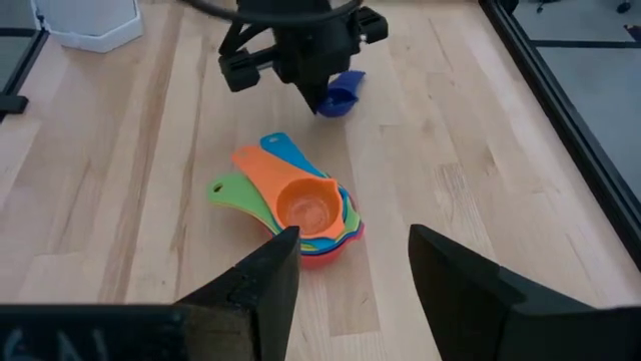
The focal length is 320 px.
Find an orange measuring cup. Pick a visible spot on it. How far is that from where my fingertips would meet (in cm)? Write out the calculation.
Where the fingertips would meet: at (352, 236), depth ≈ 10.9 cm
Orange measuring cup: at (301, 196), depth ≈ 29.7 cm
Forward = object depth − fingertip depth = 29.7 − 10.9 = 18.8 cm
Right of the fingertips ≈ -2.8 cm
Down from the fingertips ≈ -0.5 cm
Total distance = √(forward² + right² + down²) = √(18.8² + (-2.8)² + (-0.5)²) = 19.0 cm
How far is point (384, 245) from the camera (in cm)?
34.2
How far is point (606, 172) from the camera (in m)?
0.395
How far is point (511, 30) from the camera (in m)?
0.544
